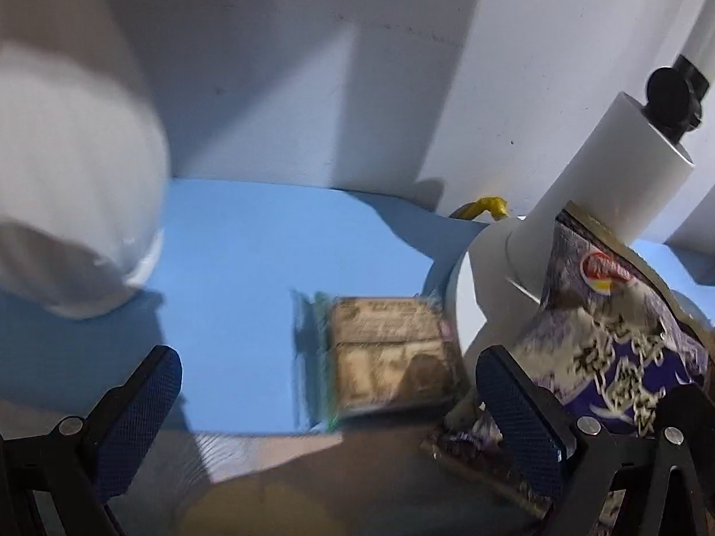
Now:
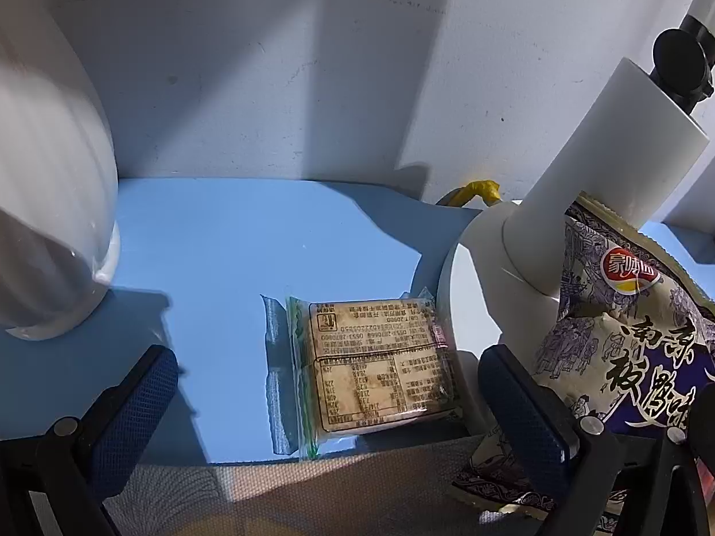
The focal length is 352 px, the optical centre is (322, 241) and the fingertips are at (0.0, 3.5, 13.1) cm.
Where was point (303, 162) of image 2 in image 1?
[331, 173]
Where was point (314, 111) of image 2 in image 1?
[345, 128]
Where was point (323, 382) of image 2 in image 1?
[343, 364]
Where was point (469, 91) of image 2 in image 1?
[483, 117]
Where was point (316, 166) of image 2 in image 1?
[342, 176]
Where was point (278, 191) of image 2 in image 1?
[307, 198]
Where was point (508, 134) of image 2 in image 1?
[516, 156]
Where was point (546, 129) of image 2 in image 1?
[552, 152]
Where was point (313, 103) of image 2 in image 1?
[344, 120]
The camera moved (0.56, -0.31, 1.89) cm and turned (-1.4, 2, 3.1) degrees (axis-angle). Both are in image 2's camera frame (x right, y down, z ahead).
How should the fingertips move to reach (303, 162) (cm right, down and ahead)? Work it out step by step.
In image 1: (331, 173)
Lens distortion: small
Without the rotation = (331, 173) rotated by (1.4, -2, -3.1) degrees = (315, 164)
Shift in x = 315 - 303 = 12 px
Pixels from centre = 315 - 322 = -7 px
Depth = (focal length × move right - pixels from centre × move ahead) / shift = (352 × 0.56 - (-7) × 1.89) / 12 = (197.12 - (-13.23)) / 12 = 210.35 / 12 = 17.5 cm
Right of the camera = (x - centre x) × depth / focal length = (303 - 322) × 17.5 / 352 = -0.9 cm
Down from the camera = (y - centre y) × depth / focal length = (162 - 241) × 17.5 / 352 = -3.9 cm
From the fingertips = (right, down, depth) - fingertips = (-0.9, -3.9, 17.5) - (0.0, 3.5, 13.1) = (-0.9, -7.4, 4.4) cm
Between the fingers? no
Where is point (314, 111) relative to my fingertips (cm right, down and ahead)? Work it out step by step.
In image 1: (345, 128)
Lens distortion: too large to triangulate
Estimated depth ≈ 14.7 cm
Right of the camera ≈ -0.4 cm
Down from the camera ≈ -5.7 cm
From the fingertips = (right, down, depth) - fingertips = (-0.4, -5.7, 14.7) - (0.0, 3.5, 13.1) = (-0.4, -9.2, 1.6) cm
Between the fingers? no
